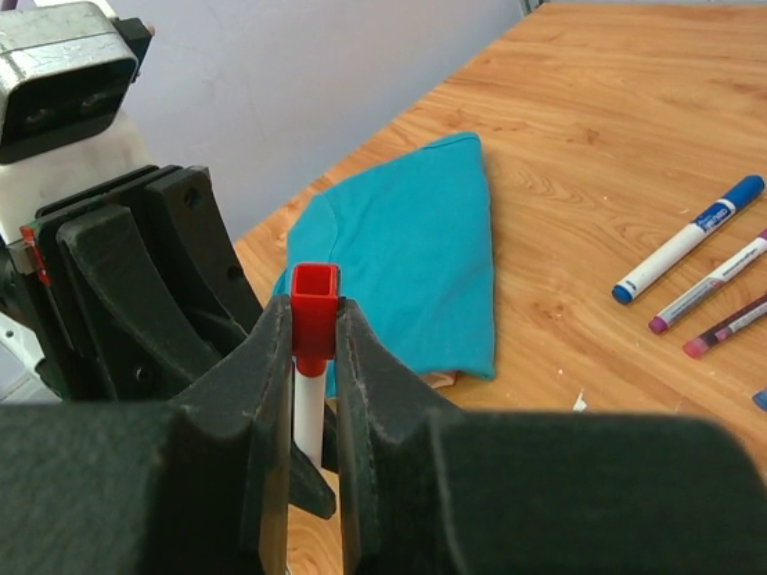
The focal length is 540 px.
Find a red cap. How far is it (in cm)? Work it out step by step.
Pixel: (316, 280)
Endpoints: (314, 263), (314, 376)
Size in the image = 376 - 263 = 113 px
Real size ≈ 3.1 cm
Depth = focal length × real size / size in the image = 540 × 3.1 / 113 = 14.8 cm
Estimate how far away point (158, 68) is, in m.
0.673
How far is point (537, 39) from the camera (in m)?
0.746
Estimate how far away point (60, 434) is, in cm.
3.3
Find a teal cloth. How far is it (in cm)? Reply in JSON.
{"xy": [404, 225], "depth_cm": 54.0}
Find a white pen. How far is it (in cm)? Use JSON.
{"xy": [756, 248], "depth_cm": 36.8}
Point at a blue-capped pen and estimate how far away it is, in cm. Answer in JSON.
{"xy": [630, 287], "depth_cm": 38.9}
